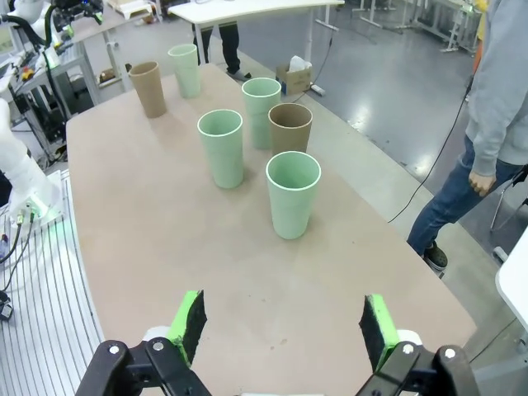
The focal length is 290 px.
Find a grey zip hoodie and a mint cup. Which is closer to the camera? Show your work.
Grey zip hoodie: at (497, 127), depth ≈ 63.8 cm
Mint cup: at (292, 171), depth ≈ 51.5 cm
Depths: 51.5 < 63.8
Closer: mint cup
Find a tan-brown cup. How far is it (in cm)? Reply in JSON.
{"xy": [145, 77], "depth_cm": 72.1}
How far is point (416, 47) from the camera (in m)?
3.44
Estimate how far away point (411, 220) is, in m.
1.65
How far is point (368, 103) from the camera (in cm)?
244.5
